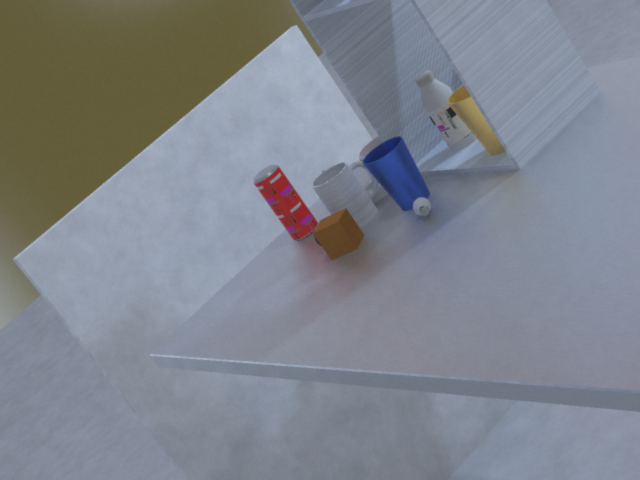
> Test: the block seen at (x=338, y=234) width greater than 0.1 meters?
no
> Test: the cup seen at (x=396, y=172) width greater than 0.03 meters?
yes
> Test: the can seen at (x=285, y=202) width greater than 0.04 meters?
yes
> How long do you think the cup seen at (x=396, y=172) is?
around 0.11 meters
